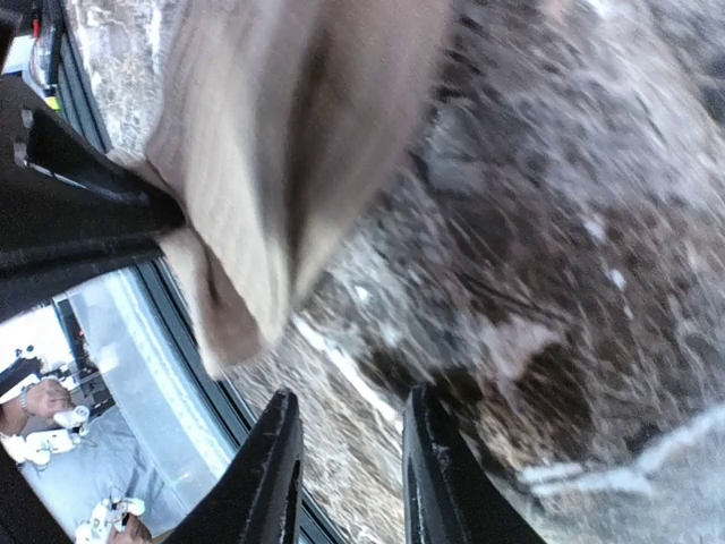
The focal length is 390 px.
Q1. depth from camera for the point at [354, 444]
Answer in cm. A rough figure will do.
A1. Around 12 centimetres.

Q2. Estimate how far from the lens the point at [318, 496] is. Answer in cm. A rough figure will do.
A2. I'd say 15 centimetres.

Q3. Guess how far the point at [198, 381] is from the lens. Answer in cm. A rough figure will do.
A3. Somewhere near 19 centimetres.

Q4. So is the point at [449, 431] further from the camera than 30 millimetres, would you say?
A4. yes

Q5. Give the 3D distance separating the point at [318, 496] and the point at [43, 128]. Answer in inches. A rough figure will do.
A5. I get 7 inches.

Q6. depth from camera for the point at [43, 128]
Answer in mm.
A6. Depth: 87 millimetres.

